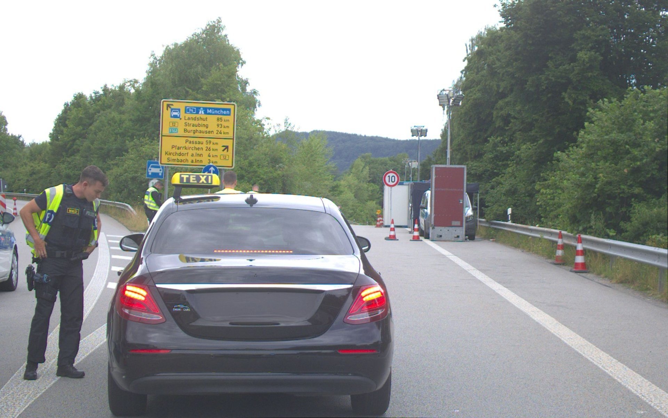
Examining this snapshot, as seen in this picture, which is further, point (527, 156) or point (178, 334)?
point (527, 156)

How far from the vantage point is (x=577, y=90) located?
42272 mm

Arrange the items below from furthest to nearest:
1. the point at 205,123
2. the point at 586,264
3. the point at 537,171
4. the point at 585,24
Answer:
the point at 205,123
the point at 537,171
the point at 585,24
the point at 586,264

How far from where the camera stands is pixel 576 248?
27180 mm

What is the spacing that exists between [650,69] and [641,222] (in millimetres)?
19271

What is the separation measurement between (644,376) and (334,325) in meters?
4.18

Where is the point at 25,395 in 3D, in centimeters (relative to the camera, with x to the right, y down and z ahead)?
(-222, 138, 866)

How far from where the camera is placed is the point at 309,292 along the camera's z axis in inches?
272

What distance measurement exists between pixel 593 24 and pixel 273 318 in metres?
37.1

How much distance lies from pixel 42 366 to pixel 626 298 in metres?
11.0

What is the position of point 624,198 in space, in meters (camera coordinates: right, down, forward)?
(6.36, -0.14, 25.90)

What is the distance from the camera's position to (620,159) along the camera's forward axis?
2585cm

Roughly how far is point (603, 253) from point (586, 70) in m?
17.5

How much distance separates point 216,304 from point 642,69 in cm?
3780

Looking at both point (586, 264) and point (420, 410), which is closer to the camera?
point (420, 410)

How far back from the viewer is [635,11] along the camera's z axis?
41.3 meters

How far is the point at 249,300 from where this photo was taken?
22.8ft

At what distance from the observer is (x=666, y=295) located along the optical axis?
18622mm

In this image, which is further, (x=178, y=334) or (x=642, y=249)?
(x=642, y=249)

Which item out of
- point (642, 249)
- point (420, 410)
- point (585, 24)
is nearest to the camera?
point (420, 410)

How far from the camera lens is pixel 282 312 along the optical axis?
6944mm

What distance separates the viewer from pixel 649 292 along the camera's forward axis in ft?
64.1

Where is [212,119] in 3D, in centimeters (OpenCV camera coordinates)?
(-527, -377, 5284)
